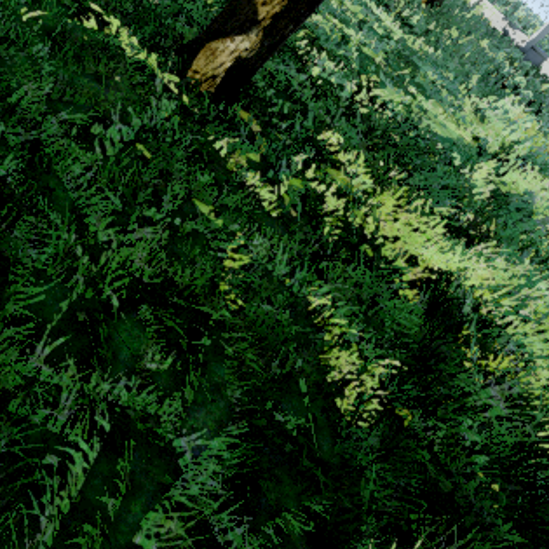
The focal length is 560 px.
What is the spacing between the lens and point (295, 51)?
8957 millimetres

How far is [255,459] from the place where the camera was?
3.73 metres

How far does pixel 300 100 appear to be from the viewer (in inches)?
313

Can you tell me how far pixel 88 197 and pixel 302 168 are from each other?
299cm

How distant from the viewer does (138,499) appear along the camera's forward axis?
3.27 metres

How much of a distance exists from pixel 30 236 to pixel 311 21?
8.41 metres

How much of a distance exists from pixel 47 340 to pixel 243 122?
12.9 feet

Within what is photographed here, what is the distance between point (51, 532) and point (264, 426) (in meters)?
1.71

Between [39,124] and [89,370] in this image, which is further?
[39,124]

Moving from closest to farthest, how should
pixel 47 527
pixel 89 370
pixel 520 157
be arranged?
1. pixel 47 527
2. pixel 89 370
3. pixel 520 157

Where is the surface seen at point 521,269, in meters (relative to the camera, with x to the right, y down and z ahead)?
(3.23, -0.17, 8.36)

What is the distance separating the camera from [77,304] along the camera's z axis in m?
3.59

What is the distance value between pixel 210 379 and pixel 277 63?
557cm

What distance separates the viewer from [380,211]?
743cm

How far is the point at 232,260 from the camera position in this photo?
16.2 feet

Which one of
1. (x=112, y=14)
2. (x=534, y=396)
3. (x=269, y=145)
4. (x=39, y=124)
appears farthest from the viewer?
(x=534, y=396)

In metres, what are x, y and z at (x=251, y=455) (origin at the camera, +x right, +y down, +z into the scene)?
(-0.19, 1.16, 3.96)

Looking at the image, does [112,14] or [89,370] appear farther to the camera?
[112,14]

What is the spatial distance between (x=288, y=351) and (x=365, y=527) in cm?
128

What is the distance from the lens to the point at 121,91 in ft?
16.8

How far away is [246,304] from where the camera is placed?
183 inches

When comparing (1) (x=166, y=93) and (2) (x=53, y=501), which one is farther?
(1) (x=166, y=93)

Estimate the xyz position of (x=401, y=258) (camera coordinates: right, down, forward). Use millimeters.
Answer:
(1453, -248, 7115)
